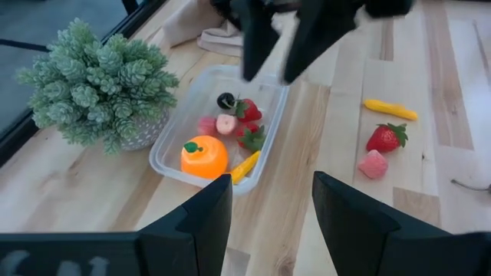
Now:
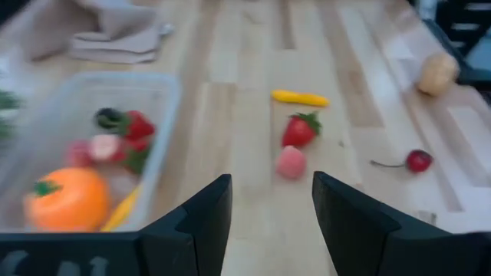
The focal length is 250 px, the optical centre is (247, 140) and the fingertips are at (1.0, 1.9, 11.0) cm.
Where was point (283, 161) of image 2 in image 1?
[366, 162]
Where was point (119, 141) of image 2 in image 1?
[235, 121]
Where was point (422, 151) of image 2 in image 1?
out of view
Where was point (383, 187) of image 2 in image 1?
[460, 205]
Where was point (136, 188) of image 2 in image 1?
[247, 160]
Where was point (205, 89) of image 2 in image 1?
[304, 87]
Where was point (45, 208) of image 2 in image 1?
[191, 161]
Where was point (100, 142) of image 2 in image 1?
[223, 120]
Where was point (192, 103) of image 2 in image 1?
[293, 98]
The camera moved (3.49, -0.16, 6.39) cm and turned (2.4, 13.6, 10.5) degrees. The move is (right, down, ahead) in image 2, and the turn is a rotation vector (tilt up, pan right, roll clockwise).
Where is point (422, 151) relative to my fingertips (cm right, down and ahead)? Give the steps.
In image 1: out of view, so can't triangulate
Depth ≈ 24.5 cm
Right of the camera ≈ 17.4 cm
Down from the camera ≈ 1.1 cm
Offset = (right, down, depth) - fingertips = (17.4, 1.1, 24.5) - (1.0, 1.9, 11.0) = (16.4, -0.8, 13.5) cm
Between the fingers? no
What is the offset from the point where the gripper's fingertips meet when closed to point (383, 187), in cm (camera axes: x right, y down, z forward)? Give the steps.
In image 1: (460, 205)
Lens distortion: small, but the parallax is too slight for a reliable depth
Depth ≈ 24.1 cm
Right of the camera = (x - centre x) · depth / focal length = (383 - 247) · 24.1 / 250 = 13.1 cm
Down from the camera = (y - centre y) · depth / focal length = (187 - 140) · 24.1 / 250 = 4.5 cm
Offset = (right, down, depth) - fingertips = (13.1, 4.5, 24.1) - (1.0, 1.9, 11.0) = (12.1, 2.6, 13.1) cm
Between the fingers? no
